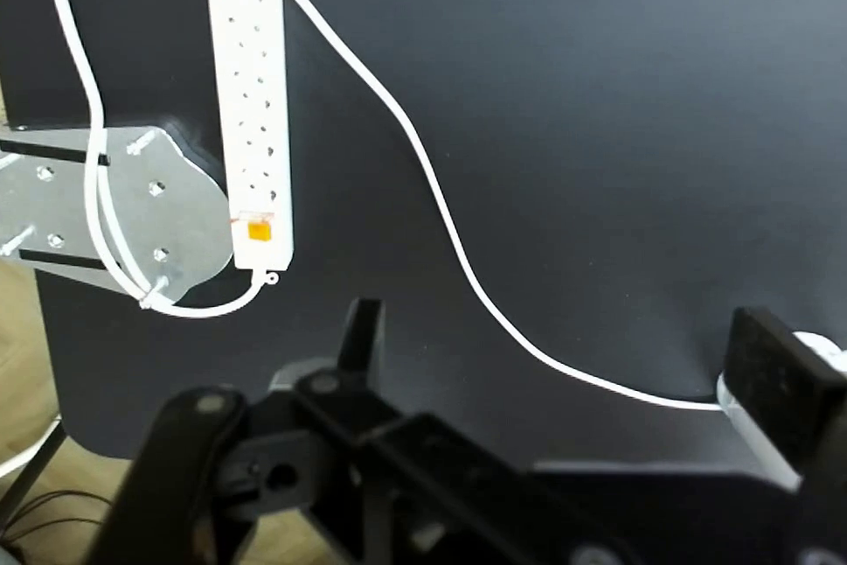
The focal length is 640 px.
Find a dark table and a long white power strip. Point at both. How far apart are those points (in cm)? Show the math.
Dark table: pixel (619, 155), depth ≈ 59.6 cm
Long white power strip: pixel (256, 92), depth ≈ 55.2 cm
Gap in the image plane ≈ 32.8 cm
Depth gap = 59.6 − 55.2 = 4.4 cm
Total distance = √(gap in the image plane² + depth gap²) = √(32.8² + 4.4²) = 33.1 cm
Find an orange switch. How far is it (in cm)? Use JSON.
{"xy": [259, 231], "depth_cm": 59.5}
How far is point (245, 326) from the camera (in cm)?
69.1
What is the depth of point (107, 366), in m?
0.717
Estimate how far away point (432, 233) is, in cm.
63.4
